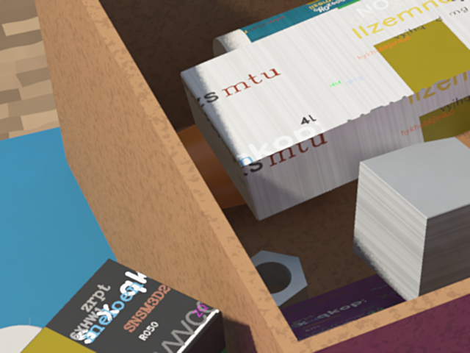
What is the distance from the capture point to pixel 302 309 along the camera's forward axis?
0.92 m

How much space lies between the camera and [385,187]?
0.83 m

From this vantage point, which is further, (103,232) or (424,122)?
(103,232)

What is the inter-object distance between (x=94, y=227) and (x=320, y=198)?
140 millimetres

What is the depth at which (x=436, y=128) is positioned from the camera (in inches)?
33.92

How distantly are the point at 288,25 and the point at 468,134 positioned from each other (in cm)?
16.1

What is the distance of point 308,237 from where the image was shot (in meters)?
1.04

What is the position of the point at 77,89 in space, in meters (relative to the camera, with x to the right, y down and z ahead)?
(-0.089, -0.049, 0.971)

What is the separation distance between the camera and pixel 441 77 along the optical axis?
33.43 inches

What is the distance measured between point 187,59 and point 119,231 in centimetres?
13.9

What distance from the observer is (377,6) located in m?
0.91

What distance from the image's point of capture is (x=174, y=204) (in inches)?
32.01

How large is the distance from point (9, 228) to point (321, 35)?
0.27 m

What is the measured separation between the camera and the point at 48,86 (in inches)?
83.25

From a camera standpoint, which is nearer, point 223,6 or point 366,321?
point 366,321

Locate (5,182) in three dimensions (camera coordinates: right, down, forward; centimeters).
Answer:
(-14.6, 0.4, 109.5)

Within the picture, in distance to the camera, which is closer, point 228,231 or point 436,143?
point 228,231
